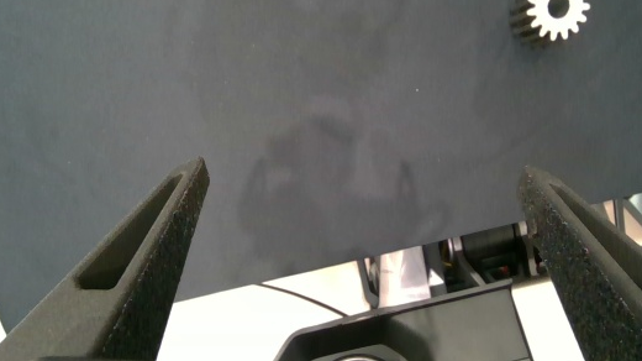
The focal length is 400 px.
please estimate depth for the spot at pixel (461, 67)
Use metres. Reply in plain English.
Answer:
The distance from the camera to the spot at pixel (461, 67) is 0.289 metres.
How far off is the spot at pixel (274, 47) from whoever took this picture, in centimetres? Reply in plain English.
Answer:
Looking through the camera, the spot at pixel (274, 47) is about 28.3 centimetres away.
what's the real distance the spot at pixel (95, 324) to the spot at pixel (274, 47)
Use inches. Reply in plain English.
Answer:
The spot at pixel (95, 324) and the spot at pixel (274, 47) sit about 9.6 inches from each other.
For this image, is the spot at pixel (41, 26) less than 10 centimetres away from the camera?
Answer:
no
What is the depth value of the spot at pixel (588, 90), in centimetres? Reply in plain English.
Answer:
From the viewpoint of this photo, the spot at pixel (588, 90) is 29.4 centimetres away.
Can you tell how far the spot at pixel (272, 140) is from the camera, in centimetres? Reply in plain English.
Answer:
From where the picture was taken, the spot at pixel (272, 140) is about 29.4 centimetres away.
